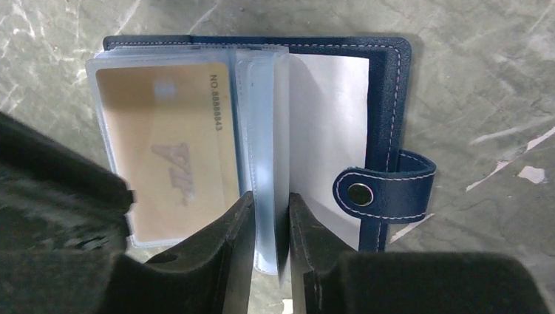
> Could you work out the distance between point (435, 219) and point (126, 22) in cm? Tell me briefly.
Roughly 18.2 cm.
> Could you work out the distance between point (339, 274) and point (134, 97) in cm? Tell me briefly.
Roughly 12.9 cm.
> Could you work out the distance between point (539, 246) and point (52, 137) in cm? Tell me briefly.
Roughly 30.6 cm.
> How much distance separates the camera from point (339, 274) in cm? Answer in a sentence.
Its depth is about 3.3 cm.
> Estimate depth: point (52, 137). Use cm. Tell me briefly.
Around 24.9 cm.
